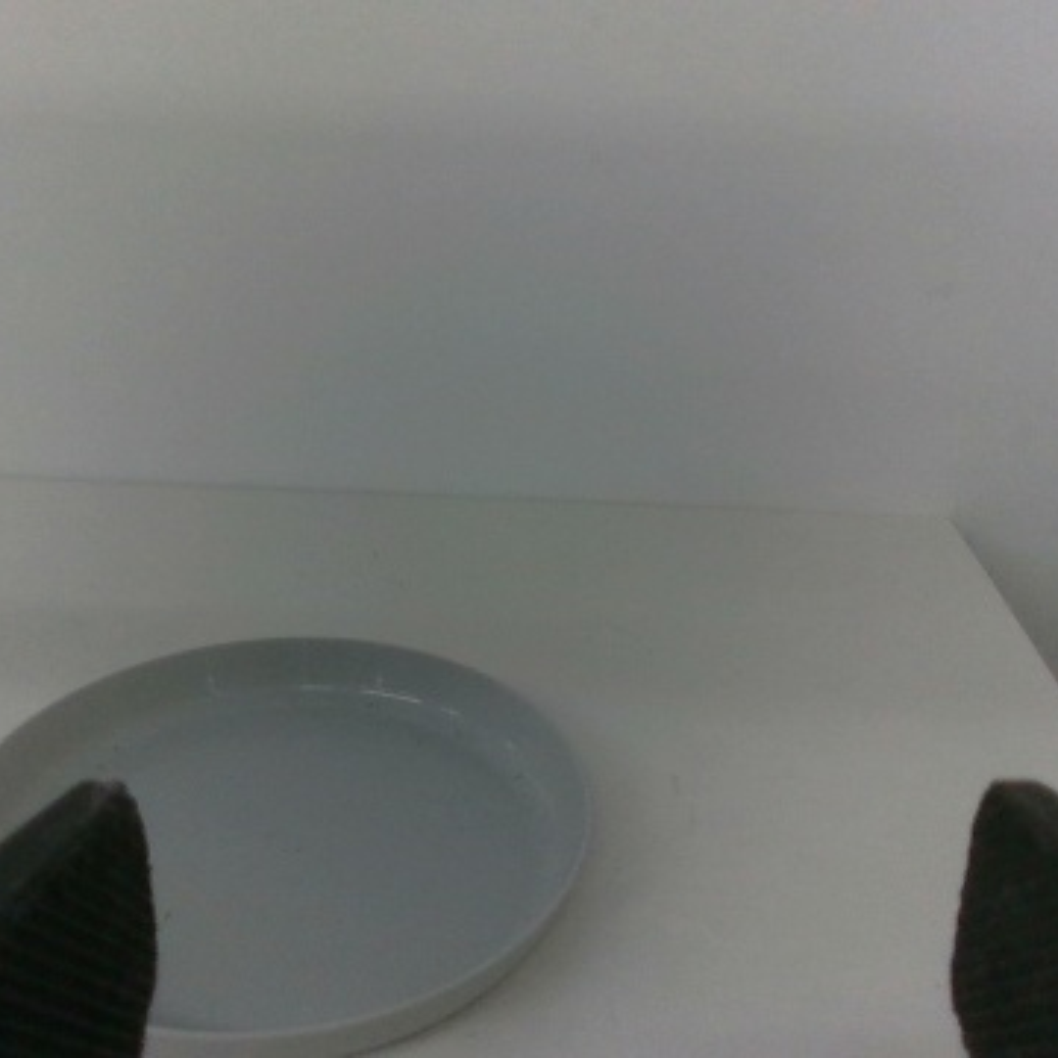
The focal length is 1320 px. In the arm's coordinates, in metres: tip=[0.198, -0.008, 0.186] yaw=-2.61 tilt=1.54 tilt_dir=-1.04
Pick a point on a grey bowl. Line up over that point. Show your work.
Grey bowl: at (354, 780)
Where the gripper would land: below the picture
Gap right in the picture ≈ -0.046 m
Gap up in the picture ≈ 0.274 m
Picture right, in the arm's axes = (cos(yaw), sin(yaw)) = (cos(-2.61), sin(-2.61)) = (-0.862, -0.507)
Picture up, in the arm's axes = (-sin(yaw), cos(yaw)) = (0.507, -0.862)
Move = gap right × picture right + gap up × picture up = -0.046 × (-0.862, -0.507) + 0.274 × (0.507, -0.862) = (0.179, -0.213) m
Goal = tip + move = (0.198, -0.008) + (0.179, -0.213) = (0.377, -0.221) m
Length of the move = √(0.179² + (-0.213)²) = 0.278 m
Lined up already (within 0.02 m)? 0.278 ≥ 0.02, so no
